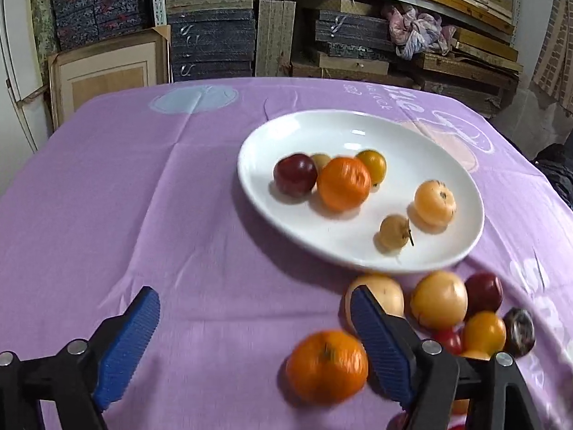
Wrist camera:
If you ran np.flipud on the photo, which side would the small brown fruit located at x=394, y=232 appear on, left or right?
Right

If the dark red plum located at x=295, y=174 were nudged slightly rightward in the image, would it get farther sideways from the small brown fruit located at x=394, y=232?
No

